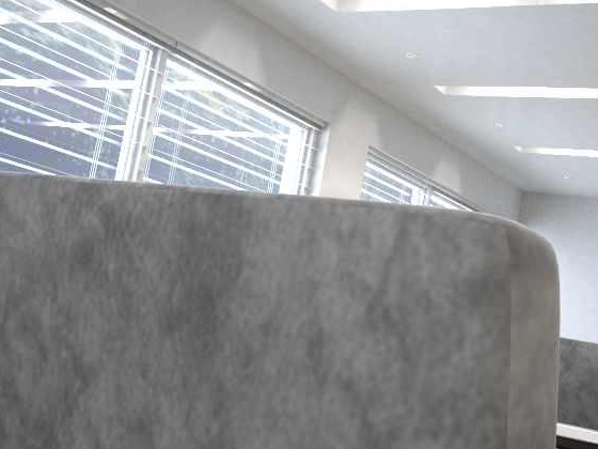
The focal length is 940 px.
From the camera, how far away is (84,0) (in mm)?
4669

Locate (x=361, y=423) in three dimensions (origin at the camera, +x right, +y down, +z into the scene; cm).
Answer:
(2, 7, 34)

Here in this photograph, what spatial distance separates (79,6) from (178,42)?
2.42 ft

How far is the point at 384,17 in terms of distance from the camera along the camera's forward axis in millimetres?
5447

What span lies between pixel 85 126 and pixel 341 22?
1.73 m

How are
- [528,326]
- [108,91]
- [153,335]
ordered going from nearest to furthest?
[528,326] → [153,335] → [108,91]

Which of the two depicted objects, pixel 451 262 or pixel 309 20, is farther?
pixel 309 20

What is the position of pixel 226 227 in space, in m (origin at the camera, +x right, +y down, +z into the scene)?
(-0.03, 0.00, 0.38)

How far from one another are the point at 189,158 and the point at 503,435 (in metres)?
5.42

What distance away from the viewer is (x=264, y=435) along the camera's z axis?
1.18 ft

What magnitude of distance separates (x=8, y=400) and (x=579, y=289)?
999 cm

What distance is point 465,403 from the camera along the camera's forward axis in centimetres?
31

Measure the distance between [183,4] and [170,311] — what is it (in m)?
5.01

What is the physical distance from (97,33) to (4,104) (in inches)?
29.0

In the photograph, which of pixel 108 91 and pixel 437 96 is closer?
pixel 108 91

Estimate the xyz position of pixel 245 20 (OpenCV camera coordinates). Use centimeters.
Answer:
(-33, -125, 572)

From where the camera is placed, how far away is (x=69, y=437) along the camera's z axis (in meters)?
0.42

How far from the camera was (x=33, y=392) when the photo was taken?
0.44 meters

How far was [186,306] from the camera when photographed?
39 cm

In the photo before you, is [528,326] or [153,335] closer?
[528,326]

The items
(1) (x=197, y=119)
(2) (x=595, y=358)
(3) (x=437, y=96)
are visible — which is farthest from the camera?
(3) (x=437, y=96)

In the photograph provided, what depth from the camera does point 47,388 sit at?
0.44 meters

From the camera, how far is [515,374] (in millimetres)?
309
